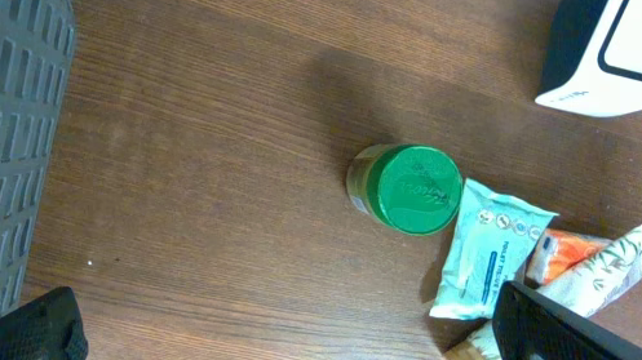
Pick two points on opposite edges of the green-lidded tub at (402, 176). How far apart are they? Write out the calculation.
Physical size: about 6.1 cm
Opposite edges: (395, 227), (412, 145)
Size in the image = sqrt((412 - 395)^2 + (227 - 145)^2) = 84 px
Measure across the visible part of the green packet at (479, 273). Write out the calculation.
Physical size: about 12.3 cm
Opposite edges: (461, 319), (511, 196)
Size in the image = sqrt((511 - 461)^2 + (319 - 196)^2) = 133 px
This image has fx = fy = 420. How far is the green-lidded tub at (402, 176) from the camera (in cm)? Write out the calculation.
Distance from the camera = focal length * physical size / size in the image = 420 * 6.1 / 84 = 30.5 cm
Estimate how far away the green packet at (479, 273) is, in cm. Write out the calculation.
Distance from the camera = focal length * physical size / size in the image = 420 * 12.3 / 133 = 38.8 cm
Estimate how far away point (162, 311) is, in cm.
36.2
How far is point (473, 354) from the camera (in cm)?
37.6
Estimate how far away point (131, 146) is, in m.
0.354
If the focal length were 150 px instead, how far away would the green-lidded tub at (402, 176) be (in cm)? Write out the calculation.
Distance from the camera = focal length * physical size / size in the image = 150 * 6.1 / 84 = 10.9 cm
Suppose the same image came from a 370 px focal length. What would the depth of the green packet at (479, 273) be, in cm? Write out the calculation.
Distance from the camera = focal length * physical size / size in the image = 370 * 12.3 / 133 = 34.2 cm
